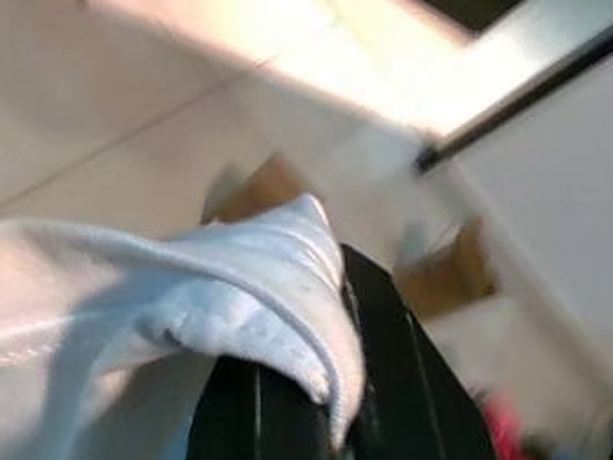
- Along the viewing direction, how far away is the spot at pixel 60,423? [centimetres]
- about 9.0 cm
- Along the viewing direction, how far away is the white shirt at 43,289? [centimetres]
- about 8.5 cm
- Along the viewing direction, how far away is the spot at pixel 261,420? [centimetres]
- about 7.0 cm
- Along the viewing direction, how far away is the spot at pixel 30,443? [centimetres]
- about 9.1 cm
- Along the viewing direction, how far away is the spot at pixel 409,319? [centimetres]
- about 8.7 cm
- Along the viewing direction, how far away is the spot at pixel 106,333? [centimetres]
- about 8.5 cm
